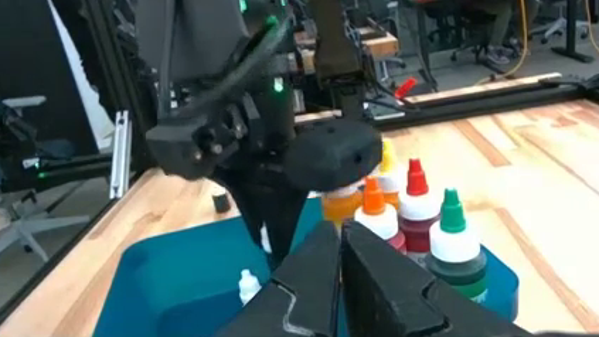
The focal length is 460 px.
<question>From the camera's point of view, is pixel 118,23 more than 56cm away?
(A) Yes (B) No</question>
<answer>A</answer>
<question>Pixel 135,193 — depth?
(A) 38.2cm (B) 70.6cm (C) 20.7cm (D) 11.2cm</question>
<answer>B</answer>
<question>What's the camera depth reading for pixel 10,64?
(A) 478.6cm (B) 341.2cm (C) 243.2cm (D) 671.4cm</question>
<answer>C</answer>
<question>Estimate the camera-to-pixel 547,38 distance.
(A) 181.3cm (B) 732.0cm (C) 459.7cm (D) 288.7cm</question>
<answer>C</answer>
